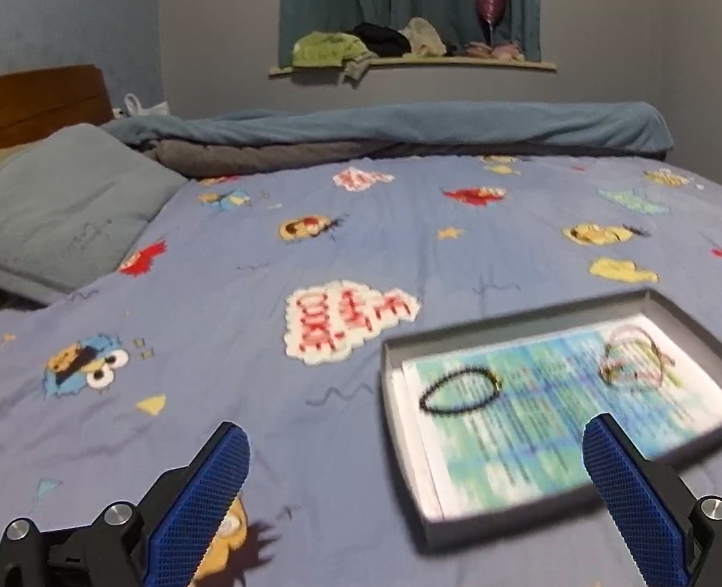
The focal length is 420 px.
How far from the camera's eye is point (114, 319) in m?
0.482

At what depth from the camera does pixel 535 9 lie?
183.1 cm

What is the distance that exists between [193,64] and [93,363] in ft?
7.220

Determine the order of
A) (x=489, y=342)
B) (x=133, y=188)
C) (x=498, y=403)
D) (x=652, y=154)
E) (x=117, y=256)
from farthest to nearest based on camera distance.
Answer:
(x=652, y=154), (x=133, y=188), (x=117, y=256), (x=489, y=342), (x=498, y=403)

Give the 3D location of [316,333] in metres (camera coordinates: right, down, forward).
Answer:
(-0.047, 0.041, 0.435)

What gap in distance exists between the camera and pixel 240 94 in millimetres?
2107

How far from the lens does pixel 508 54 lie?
2.099 meters

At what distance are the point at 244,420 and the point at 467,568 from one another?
21.5 centimetres

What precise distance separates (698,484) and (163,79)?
267.1 centimetres

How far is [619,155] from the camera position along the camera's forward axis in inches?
42.73

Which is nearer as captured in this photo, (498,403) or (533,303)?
(498,403)

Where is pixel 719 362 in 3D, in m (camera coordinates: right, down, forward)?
(0.315, 0.060, 0.266)

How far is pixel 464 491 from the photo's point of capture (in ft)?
0.820

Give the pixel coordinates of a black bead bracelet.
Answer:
(458, 388)

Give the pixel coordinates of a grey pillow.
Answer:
[49, 211]

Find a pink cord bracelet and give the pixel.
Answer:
[635, 357]

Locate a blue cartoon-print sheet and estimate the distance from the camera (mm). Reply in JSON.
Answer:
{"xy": [349, 238], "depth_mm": 667}

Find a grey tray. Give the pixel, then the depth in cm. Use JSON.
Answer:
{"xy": [716, 347], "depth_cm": 27.1}

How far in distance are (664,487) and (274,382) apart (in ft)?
1.132

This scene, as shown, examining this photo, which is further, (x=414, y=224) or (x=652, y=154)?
(x=652, y=154)

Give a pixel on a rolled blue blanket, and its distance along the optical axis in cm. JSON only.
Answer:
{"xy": [417, 125], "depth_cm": 114.3}

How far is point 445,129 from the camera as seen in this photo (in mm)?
1141

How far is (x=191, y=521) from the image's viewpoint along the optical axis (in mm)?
76
